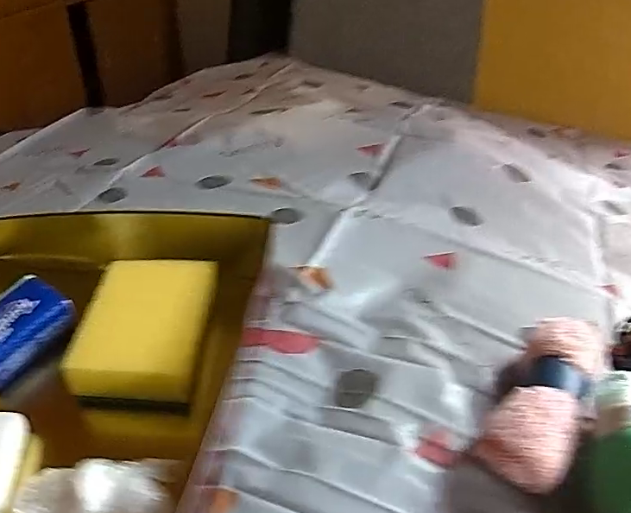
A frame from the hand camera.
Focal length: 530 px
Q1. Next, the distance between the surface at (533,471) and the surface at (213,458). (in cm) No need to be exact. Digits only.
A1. 16

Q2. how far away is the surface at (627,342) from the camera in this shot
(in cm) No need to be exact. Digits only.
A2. 29

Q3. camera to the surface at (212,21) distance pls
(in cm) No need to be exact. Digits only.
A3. 140

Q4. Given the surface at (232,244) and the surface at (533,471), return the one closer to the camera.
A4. surface at (533,471)

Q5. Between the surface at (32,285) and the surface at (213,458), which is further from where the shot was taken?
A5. surface at (32,285)

